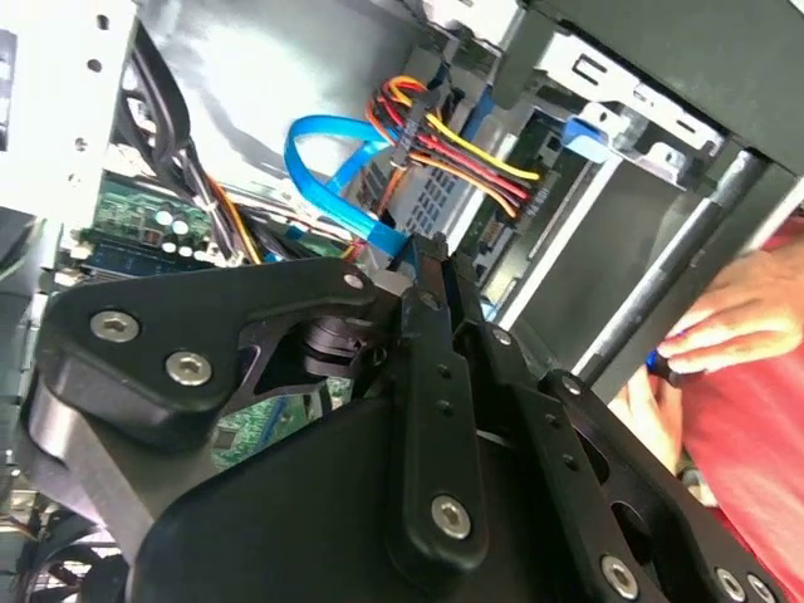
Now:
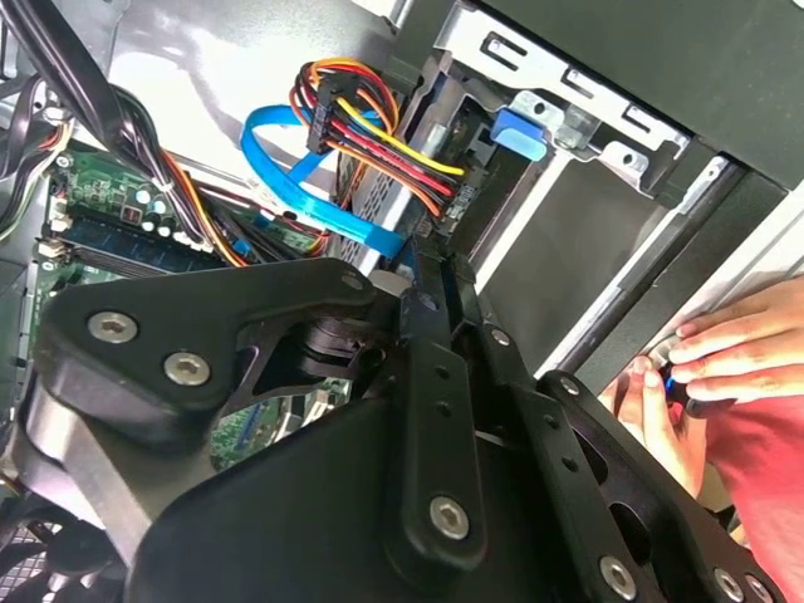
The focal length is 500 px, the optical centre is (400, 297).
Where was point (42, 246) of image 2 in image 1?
[58, 275]
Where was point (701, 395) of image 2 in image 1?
[681, 367]
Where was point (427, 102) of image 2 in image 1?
[477, 114]
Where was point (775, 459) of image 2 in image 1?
[736, 419]
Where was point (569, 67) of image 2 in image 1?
[639, 80]
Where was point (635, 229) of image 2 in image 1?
[660, 218]
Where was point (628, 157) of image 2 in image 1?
[669, 156]
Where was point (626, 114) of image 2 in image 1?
[678, 119]
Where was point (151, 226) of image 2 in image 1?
[172, 247]
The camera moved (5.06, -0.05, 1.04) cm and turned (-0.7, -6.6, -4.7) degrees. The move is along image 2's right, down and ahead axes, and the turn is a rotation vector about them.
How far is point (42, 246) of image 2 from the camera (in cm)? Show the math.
Match in image 1: (58, 275)
Lens distortion: small
With the camera's turn undone = (58, 275) rotated by (0.7, 6.6, 4.7) degrees = (139, 247)
Parallax in x = 139 − 42 = 97 px
Pixels from centre = 139 − 400 = -261 px
Depth = (focal length × move right − pixels from centre × move ahead) ÷ parallax = (500 × 5.06 − (-261) × 1.04) ÷ 97 = (2530 − (-271.44)) ÷ 97 = 2801.44 ÷ 97 = 28.9 cm
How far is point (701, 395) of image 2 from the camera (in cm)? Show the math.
Match in image 1: (681, 367)
Lens distortion: small
With the camera's turn undone = (681, 367) rotated by (0.7, 6.6, 4.7) degrees = (754, 393)
Parallax in x = 754 − 701 = 53 px
Pixels from centre = 754 − 400 = 354 px
Depth = (focal length × move right − pixels from centre × move ahead) ÷ parallax = (500 × 5.06 − 354 × 1.04) ÷ 53 = (2530 − 368.16) ÷ 53 = 2161.84 ÷ 53 = 40.8 cm
